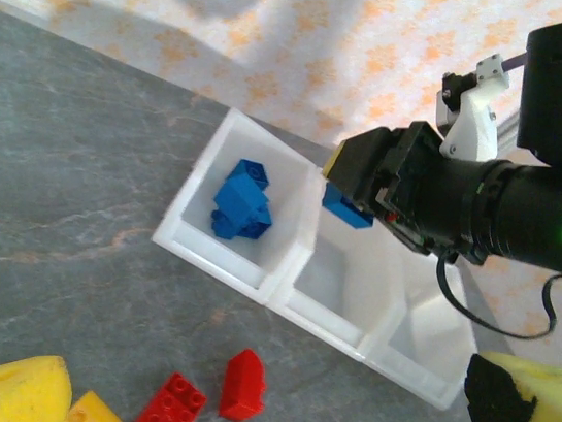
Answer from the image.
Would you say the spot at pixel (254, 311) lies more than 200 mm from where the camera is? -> yes
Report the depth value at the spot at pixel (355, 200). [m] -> approx. 0.294 m
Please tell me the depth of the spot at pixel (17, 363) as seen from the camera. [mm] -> approx. 84 mm
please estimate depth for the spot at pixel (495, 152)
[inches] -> approx. 11.7 in
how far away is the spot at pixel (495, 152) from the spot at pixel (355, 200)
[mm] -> approx. 106 mm
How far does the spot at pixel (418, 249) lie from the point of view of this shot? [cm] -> approx. 30.7 cm
